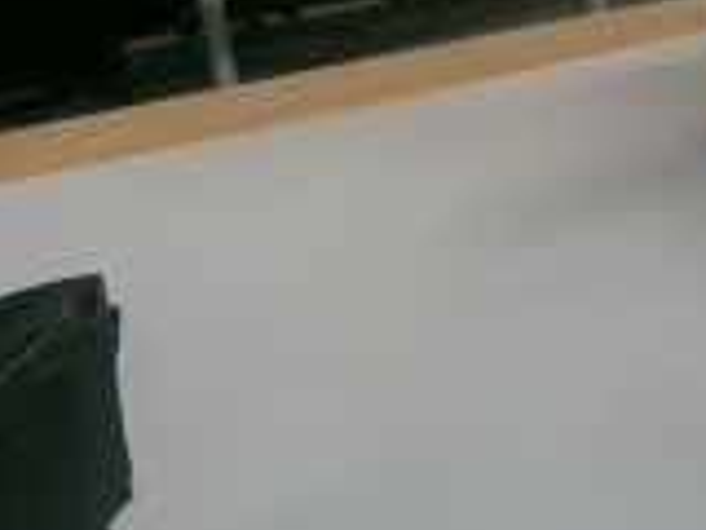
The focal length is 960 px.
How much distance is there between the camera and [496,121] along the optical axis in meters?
0.409

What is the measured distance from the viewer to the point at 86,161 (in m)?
0.455

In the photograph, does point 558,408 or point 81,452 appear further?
point 558,408

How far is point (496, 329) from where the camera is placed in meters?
0.292

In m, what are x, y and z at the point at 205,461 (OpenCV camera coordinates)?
(-0.038, 0.052, 0.262)

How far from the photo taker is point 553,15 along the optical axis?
2.172 m

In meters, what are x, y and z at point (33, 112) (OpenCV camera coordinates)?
(-0.577, -0.280, 1.882)

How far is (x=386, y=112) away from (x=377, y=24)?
1.847m

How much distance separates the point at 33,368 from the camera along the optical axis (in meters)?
0.080

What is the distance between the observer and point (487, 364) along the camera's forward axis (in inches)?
11.01

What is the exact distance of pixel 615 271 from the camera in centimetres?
30.9

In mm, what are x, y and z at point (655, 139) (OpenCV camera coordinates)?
(125, -52, 383)

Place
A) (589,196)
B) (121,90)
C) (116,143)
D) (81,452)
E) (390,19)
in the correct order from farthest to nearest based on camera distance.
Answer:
(390,19), (121,90), (116,143), (589,196), (81,452)

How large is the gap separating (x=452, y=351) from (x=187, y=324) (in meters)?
0.086

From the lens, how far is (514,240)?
0.331 meters

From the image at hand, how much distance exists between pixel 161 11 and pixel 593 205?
66.74 inches

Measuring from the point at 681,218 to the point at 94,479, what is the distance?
0.284 meters

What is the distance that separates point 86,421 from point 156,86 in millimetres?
1945

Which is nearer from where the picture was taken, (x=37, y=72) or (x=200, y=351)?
(x=200, y=351)

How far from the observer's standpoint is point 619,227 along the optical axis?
33.0 centimetres

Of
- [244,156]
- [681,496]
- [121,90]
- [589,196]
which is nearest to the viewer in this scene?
[681,496]

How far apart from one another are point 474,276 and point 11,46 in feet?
5.439

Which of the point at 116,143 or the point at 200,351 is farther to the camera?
the point at 116,143
